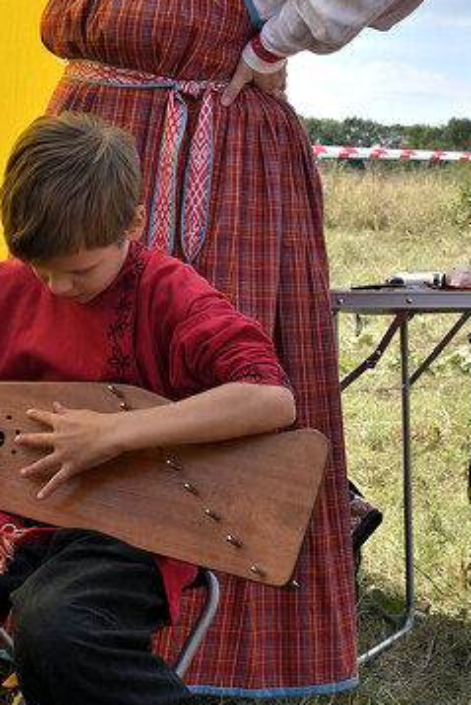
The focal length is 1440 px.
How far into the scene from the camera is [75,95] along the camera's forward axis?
9.67 ft

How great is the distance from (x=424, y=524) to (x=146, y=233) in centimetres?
207

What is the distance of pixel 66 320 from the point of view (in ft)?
7.22

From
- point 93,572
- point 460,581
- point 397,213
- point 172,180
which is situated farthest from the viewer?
point 397,213

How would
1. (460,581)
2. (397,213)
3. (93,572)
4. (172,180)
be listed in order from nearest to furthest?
1. (93,572)
2. (172,180)
3. (460,581)
4. (397,213)

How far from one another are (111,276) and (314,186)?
3.14 feet

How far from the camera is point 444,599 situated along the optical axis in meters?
3.86

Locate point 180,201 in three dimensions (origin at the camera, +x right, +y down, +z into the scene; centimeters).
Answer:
(-11, -30, 284)

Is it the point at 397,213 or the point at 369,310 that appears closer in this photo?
the point at 369,310

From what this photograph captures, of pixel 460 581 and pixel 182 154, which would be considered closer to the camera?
pixel 182 154

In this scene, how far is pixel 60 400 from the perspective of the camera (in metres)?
2.06

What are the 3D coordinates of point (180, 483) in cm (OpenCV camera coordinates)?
(-8, 18, 197)

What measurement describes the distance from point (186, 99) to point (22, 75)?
188cm

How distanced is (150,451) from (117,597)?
207 mm

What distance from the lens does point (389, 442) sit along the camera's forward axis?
19.1ft

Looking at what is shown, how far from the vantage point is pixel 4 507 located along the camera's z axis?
208 cm

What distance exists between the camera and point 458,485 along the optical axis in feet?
17.0

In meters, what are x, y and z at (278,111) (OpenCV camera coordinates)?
(0.09, -0.49, 2.95)

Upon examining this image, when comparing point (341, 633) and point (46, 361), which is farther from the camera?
point (341, 633)

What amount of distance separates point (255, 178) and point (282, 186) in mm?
71

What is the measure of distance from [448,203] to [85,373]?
35.9 ft

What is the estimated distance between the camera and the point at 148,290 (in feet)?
7.06

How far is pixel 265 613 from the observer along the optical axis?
2.84 m
